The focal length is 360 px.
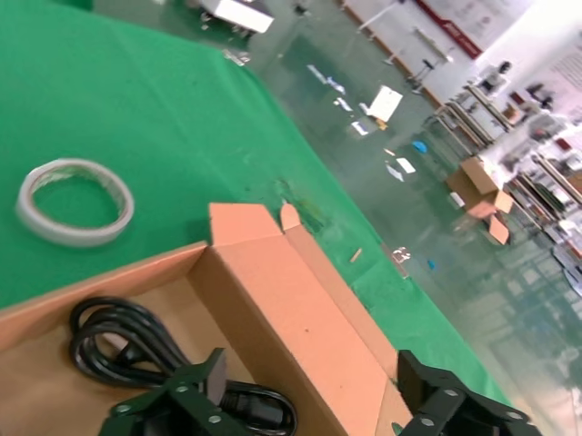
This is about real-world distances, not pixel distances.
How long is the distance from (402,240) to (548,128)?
129.56 inches

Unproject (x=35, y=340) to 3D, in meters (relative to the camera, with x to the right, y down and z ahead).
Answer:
(-0.175, 0.082, 0.240)

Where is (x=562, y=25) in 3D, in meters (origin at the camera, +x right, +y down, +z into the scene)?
(4.119, -2.977, 5.394)

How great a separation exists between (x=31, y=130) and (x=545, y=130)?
5.398 m

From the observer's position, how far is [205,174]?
461 millimetres

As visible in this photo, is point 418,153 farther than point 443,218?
Yes

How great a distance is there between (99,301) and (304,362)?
17.4 centimetres

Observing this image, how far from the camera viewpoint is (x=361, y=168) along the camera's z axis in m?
2.833

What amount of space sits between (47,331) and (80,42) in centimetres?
40.1

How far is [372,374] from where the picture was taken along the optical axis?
16.14 inches

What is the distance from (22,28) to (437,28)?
7.066 meters

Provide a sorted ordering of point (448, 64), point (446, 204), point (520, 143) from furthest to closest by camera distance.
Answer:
point (448, 64) → point (520, 143) → point (446, 204)

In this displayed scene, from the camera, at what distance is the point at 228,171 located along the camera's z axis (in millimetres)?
498

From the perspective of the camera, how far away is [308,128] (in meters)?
2.676

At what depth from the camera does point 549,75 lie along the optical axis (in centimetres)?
562.8

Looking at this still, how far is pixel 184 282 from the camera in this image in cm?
34.3

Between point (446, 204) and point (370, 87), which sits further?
point (370, 87)

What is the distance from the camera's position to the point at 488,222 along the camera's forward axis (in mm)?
3893

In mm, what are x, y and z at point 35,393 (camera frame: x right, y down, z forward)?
(-164, 111, 224)

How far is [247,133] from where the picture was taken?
591 millimetres

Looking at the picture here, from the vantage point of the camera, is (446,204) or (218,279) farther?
(446,204)

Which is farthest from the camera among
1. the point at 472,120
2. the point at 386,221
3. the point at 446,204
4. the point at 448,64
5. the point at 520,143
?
the point at 448,64

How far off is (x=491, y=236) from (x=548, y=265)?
1.606m
